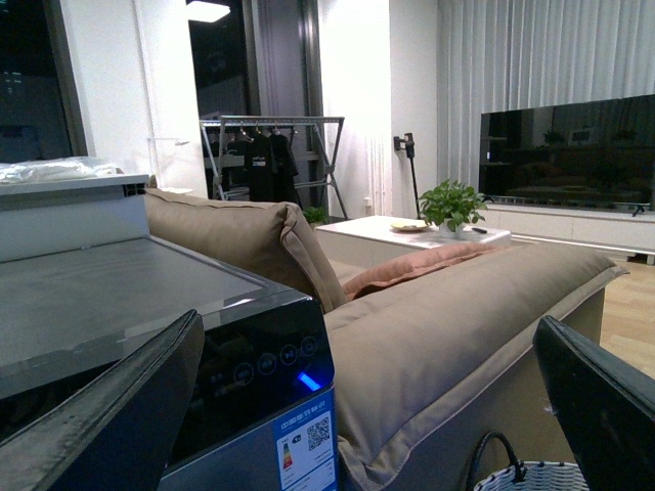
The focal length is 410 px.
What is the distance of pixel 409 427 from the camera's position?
1.714 feet

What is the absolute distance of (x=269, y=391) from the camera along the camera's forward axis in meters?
0.36

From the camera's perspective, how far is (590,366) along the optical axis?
0.262ft

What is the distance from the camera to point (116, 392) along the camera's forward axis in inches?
2.78

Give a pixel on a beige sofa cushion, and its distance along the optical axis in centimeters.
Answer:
(450, 327), 65.5 centimeters

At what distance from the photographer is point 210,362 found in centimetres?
32.7

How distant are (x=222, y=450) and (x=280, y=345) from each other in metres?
0.10

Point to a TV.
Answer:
(568, 148)

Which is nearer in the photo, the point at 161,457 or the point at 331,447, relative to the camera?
the point at 161,457

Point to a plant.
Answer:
[450, 205]

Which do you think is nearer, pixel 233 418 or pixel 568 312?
pixel 233 418

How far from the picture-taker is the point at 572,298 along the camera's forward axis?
920 mm

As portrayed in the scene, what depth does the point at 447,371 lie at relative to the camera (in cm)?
59.6

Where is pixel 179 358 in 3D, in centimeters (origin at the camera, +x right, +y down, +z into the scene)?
(-3.1, 2.3, 8.6)

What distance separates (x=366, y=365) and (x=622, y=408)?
0.48m

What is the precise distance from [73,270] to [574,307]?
98.0cm

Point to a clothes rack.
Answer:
(268, 120)

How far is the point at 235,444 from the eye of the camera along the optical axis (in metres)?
0.34

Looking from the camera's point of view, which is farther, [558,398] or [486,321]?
[486,321]

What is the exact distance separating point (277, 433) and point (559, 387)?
12.96 inches

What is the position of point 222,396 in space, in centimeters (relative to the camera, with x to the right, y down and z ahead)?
(-8.5, 11.9, 33.2)
